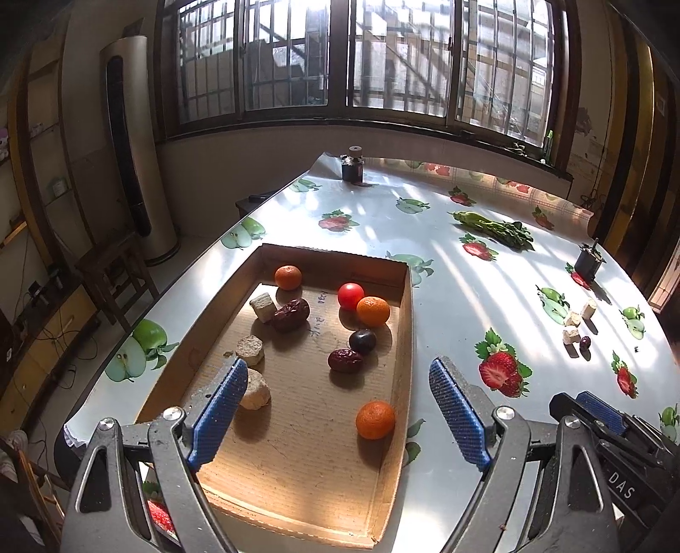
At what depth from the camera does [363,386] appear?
0.226 m

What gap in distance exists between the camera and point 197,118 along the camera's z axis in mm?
1417

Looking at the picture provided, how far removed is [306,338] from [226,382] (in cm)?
17.6

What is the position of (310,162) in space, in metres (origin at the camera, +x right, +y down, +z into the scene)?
(-0.153, -0.669, 1.297)

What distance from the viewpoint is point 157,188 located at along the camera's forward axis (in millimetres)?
1398

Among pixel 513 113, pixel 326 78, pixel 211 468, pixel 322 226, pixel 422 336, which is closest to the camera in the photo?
pixel 211 468

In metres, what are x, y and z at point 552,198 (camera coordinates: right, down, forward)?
(0.610, -0.254, 0.530)

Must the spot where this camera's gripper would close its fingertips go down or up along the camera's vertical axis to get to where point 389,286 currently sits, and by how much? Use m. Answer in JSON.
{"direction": "up", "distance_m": 0.035}

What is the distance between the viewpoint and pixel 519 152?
98.4cm

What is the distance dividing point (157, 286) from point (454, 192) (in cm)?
170.7

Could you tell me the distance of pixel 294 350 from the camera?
0.834 feet

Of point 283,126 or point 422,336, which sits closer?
point 422,336

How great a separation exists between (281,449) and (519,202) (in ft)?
2.536

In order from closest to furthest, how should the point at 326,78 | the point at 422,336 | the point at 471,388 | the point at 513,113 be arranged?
the point at 471,388, the point at 422,336, the point at 513,113, the point at 326,78

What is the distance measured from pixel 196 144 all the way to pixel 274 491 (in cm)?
183.1

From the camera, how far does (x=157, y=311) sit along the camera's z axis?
258 mm

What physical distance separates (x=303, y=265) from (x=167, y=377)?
0.216 m

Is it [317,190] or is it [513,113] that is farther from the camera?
[513,113]

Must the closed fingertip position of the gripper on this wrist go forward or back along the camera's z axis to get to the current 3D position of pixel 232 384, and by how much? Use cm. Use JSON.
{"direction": "back", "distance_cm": 3.6}

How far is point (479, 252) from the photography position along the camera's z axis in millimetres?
411

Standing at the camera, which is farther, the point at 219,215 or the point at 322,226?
the point at 219,215

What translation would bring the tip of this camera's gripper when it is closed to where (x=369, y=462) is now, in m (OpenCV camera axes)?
(0.024, 0.103, 0.041)

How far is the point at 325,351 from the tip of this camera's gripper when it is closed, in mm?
127

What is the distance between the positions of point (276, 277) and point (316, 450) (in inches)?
8.03

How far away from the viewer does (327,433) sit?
0.624ft

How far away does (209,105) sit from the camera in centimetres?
135.7

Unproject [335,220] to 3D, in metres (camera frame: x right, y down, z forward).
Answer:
(-0.006, -0.123, 0.476)
